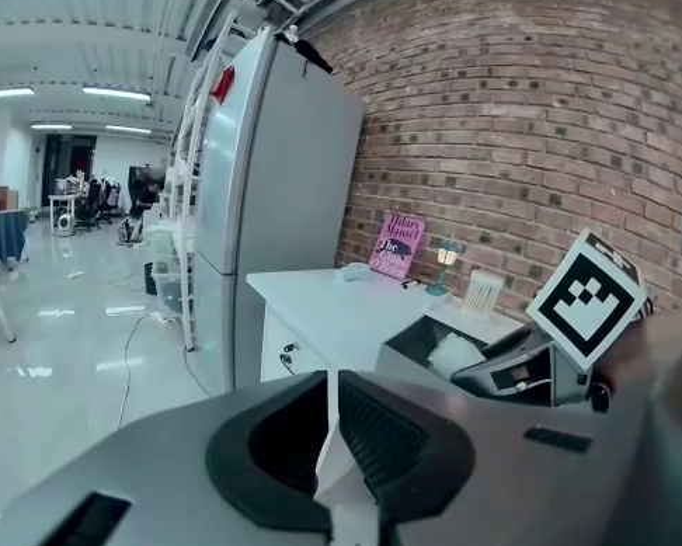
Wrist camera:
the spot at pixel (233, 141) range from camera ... 53.6 cm.
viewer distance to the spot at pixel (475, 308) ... 31.9 cm.
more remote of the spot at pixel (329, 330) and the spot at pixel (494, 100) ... The spot at pixel (494, 100).
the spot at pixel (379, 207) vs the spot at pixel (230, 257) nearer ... The spot at pixel (230, 257).
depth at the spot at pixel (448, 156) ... 69.4 cm.
